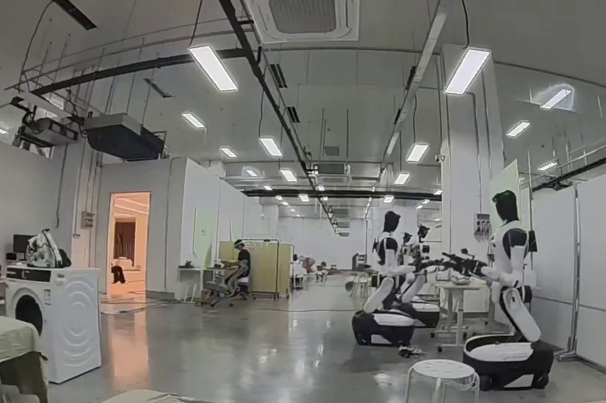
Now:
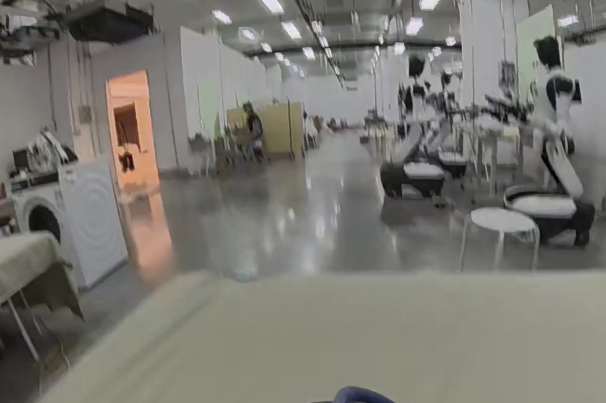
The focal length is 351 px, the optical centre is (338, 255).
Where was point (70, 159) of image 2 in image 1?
[64, 263]
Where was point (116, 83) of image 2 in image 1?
[121, 197]
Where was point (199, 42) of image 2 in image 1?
[202, 176]
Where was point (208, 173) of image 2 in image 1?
[193, 301]
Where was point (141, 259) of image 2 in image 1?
[116, 370]
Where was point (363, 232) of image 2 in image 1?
[327, 376]
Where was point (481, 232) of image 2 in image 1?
[421, 379]
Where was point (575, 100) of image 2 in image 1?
[531, 250]
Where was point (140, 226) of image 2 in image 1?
[120, 338]
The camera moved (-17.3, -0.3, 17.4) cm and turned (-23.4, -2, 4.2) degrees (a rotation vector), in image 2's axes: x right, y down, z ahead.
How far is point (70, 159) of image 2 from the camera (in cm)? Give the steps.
In image 1: (64, 263)
Lens distortion: too large to triangulate
Depth ≈ 198.6 cm
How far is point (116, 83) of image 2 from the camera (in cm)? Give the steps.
In image 1: (121, 197)
Lens distortion: too large to triangulate
Depth ≈ 609.2 cm
